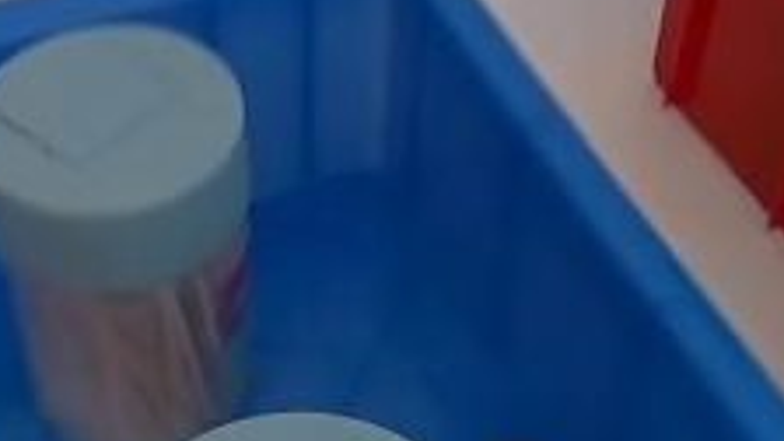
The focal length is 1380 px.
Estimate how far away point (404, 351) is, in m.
0.303
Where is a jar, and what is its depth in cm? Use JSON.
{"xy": [110, 127], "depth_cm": 24.0}
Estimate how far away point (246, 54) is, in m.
0.309
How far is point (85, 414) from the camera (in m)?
0.265
